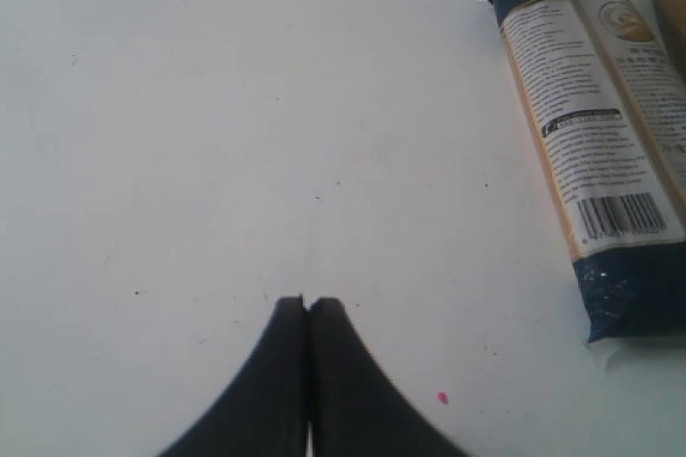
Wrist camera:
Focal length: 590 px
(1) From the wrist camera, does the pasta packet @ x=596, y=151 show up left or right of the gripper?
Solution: right
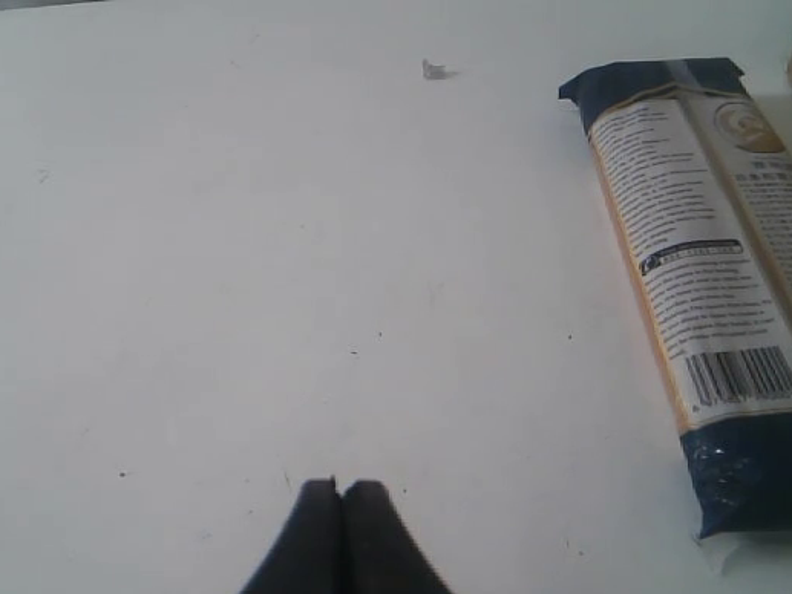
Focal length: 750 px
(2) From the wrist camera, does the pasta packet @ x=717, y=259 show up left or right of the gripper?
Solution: right
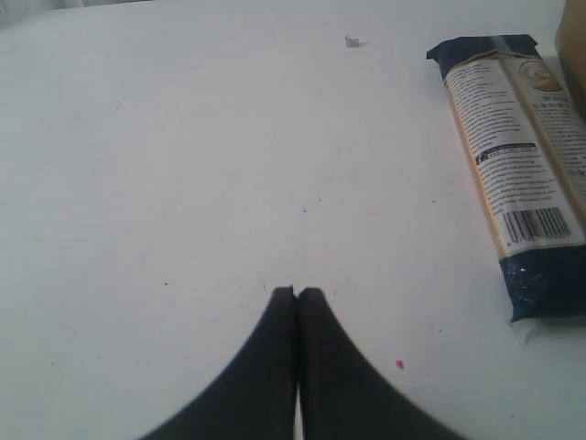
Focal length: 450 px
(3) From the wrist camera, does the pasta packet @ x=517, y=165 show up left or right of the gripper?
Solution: right
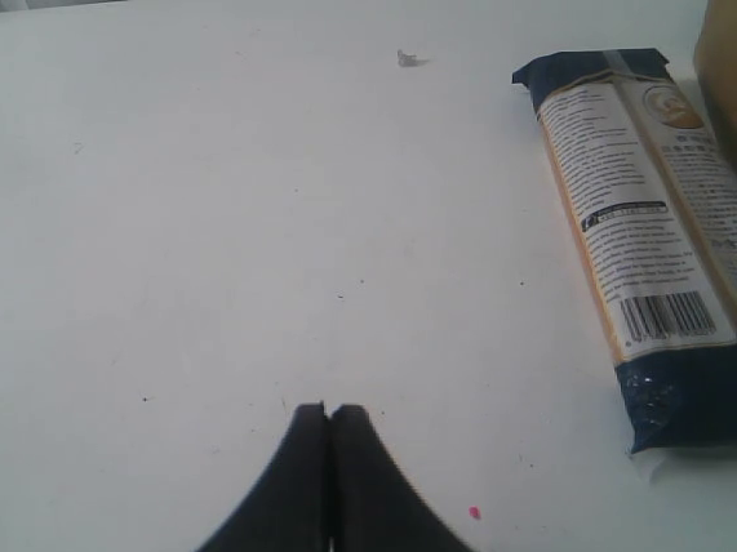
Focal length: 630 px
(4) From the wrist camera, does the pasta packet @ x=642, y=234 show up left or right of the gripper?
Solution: right
